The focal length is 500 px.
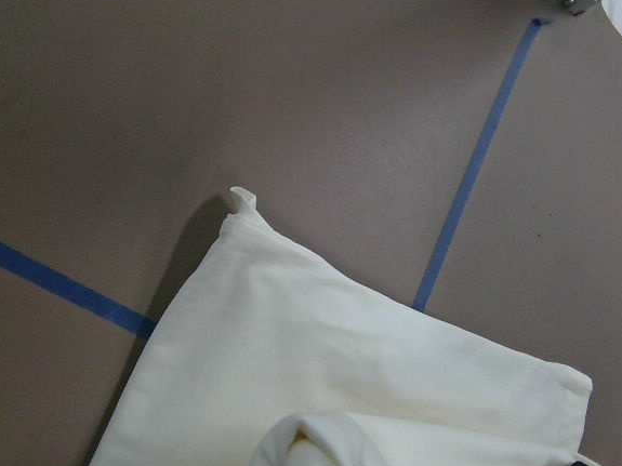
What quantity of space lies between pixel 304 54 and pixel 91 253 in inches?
6.96

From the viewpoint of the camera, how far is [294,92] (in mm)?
315

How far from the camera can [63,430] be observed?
24.2cm

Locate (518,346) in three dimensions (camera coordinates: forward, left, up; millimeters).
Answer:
(356, -147, -81)

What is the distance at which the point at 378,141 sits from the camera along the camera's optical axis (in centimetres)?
33.4

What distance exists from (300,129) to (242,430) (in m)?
0.179

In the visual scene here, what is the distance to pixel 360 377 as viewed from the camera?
11.72 inches

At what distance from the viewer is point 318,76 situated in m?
0.323

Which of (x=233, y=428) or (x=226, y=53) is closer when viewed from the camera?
(x=233, y=428)

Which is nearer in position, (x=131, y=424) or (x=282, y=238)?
(x=131, y=424)

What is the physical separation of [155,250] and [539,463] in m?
0.285

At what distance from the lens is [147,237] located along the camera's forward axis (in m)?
0.270

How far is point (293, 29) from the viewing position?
1.052ft

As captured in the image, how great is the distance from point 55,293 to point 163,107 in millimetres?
115

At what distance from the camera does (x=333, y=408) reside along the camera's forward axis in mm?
289

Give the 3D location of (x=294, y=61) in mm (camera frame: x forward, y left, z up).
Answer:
(318, 10, 108)

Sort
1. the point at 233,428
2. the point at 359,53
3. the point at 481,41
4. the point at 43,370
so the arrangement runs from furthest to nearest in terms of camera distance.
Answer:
the point at 481,41 → the point at 359,53 → the point at 233,428 → the point at 43,370

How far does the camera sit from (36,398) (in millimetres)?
239

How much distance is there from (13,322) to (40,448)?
6.1 cm

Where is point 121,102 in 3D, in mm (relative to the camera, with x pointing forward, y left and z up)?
(274, 103, 71)

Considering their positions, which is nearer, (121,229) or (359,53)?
(121,229)

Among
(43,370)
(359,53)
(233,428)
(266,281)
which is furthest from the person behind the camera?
(359,53)

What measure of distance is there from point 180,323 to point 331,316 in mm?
87
